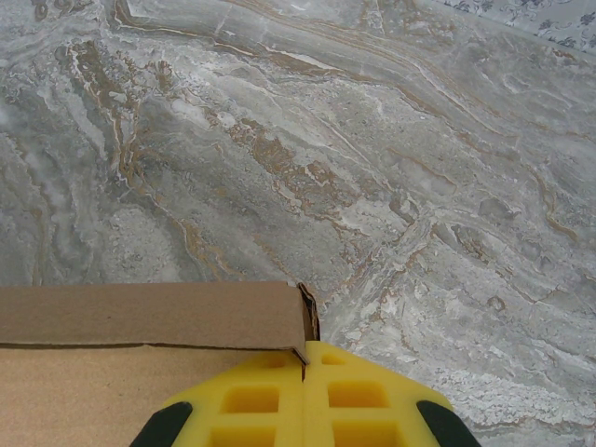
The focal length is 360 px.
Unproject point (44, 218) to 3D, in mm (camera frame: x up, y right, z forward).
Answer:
(4, -196, 277)

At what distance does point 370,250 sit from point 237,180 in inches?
4.77

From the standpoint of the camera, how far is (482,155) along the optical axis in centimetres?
32.0

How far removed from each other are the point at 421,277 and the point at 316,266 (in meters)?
0.084

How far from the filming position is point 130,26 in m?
0.324

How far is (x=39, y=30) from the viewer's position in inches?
12.43

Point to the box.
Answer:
(140, 317)

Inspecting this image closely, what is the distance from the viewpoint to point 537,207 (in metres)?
0.311

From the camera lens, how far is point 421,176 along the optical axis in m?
0.310

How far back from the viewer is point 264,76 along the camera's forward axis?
1.056ft

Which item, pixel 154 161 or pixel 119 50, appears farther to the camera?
pixel 119 50

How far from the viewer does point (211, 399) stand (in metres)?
0.066

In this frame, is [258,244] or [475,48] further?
[475,48]

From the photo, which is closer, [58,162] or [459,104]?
[58,162]

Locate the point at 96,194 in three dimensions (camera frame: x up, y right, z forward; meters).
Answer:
(0.023, -0.160, 0.284)

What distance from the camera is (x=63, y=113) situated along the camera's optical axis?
0.980ft

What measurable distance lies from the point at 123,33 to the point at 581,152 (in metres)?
0.428

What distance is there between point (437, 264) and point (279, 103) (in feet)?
0.621
